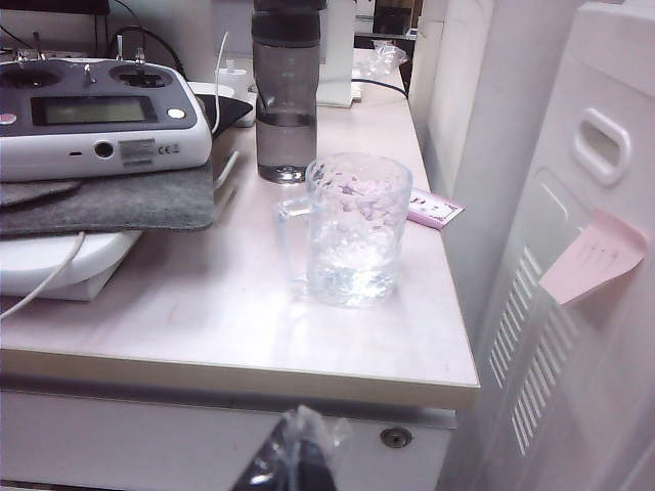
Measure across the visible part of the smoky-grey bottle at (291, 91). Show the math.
Actual span ≈ 6.3 cm
Opposite edges: (257, 89), (316, 93)
Span in pixels = √((316 − 257)² + (93 − 89)²) = 59 px
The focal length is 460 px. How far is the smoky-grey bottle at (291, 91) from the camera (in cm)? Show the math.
Depth = focal length × actual span / span in pixels = 460 × 6.3 / 59 = 49.1 cm
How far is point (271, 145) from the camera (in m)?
0.521
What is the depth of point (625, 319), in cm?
32.5
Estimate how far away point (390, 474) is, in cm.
38.2
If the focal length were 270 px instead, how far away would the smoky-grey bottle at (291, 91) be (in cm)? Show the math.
Depth = focal length × actual span / span in pixels = 270 × 6.3 / 59 = 28.8 cm
